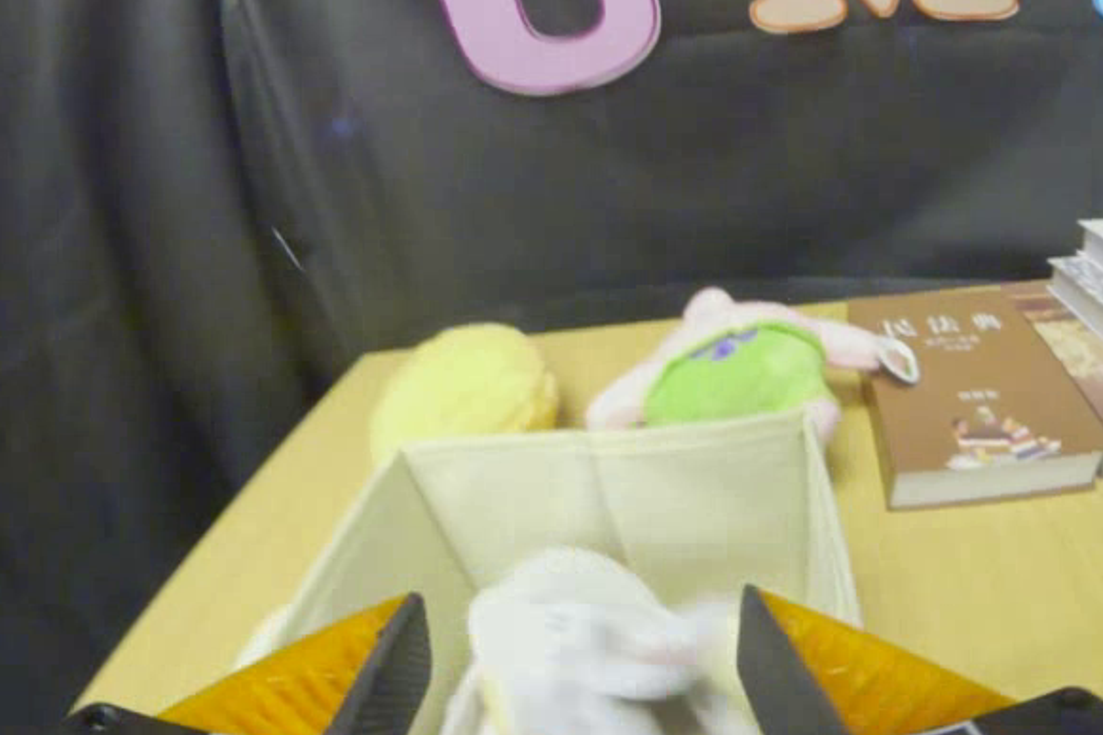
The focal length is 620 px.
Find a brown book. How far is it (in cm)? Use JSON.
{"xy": [993, 433], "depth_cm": 34.9}
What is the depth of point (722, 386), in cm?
39.2
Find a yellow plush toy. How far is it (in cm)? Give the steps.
Location: (469, 386)
Edges: (377, 403), (546, 368)
Size in the image = sqrt((546 - 377)^2 + (403 - 368)^2) = 173 px
Actual size ≈ 15.1 cm
Depth = focal length * actual size / size in the image = 620 * 15.1 / 173 = 54.1 cm
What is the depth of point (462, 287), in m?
0.810
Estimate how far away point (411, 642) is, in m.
0.124
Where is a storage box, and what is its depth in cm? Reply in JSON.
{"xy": [697, 500], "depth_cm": 26.3}
